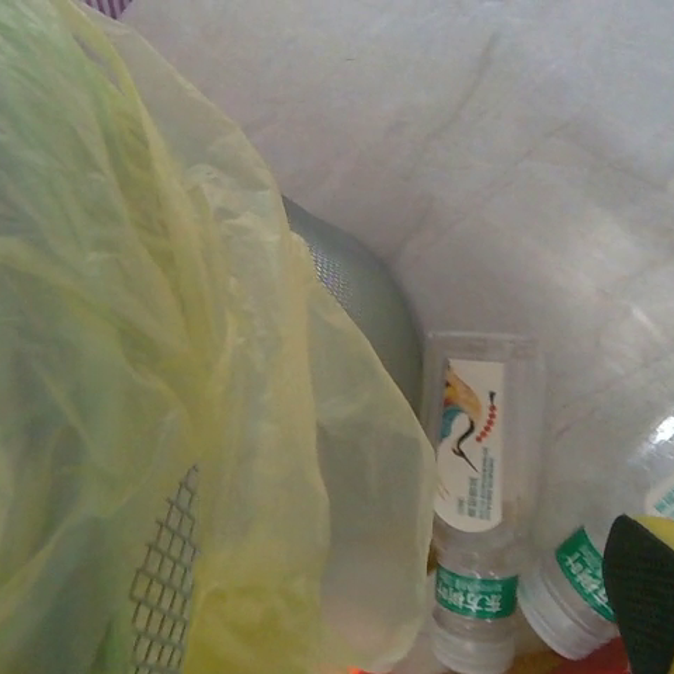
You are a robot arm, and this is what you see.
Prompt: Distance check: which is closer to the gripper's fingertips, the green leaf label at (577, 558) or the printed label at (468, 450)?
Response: the printed label

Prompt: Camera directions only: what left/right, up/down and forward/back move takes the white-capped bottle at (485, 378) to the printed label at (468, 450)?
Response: left by 0.3 inches, then down by 1.3 inches, then forward by 0.1 inches

